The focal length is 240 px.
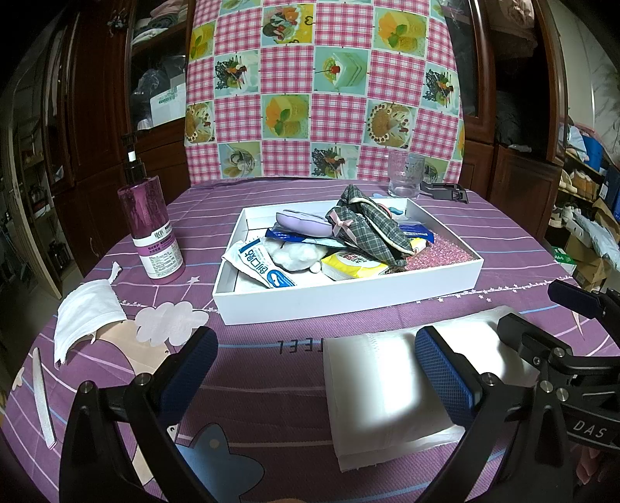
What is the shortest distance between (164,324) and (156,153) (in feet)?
2.095

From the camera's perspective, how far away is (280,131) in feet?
1.693

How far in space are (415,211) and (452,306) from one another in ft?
0.591

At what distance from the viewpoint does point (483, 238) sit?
326mm

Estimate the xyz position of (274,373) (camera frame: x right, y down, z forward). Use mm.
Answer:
(-31, 86, 164)

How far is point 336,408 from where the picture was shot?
0.092 m

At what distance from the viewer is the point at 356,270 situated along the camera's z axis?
0.217 metres

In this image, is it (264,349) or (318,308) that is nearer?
(264,349)

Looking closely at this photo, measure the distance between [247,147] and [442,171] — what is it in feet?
1.714

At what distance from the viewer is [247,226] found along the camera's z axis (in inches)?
13.90

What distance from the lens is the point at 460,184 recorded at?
0.574 metres

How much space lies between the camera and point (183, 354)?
76 mm

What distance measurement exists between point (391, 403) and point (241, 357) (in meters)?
0.128

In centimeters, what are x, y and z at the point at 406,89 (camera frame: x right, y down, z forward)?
(20.5, -38.4, 40.3)

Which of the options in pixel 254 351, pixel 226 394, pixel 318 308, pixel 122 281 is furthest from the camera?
pixel 122 281

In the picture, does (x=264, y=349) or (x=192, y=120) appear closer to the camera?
(x=264, y=349)

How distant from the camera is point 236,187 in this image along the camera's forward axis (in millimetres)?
582

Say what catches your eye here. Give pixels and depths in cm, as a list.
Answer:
- folded white towel [391,382]: 9.6 cm
- tray [348,298]: 20.1 cm
